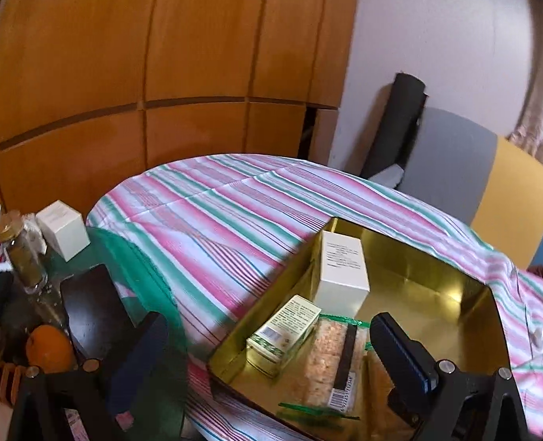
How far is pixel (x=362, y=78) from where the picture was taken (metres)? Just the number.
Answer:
1.152
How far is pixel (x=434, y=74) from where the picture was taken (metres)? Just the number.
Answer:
0.882
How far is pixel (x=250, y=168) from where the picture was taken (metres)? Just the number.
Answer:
0.599
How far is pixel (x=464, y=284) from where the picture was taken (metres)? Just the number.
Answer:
0.261
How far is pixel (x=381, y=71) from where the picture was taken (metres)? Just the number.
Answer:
1.071
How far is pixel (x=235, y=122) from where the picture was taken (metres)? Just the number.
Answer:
0.767
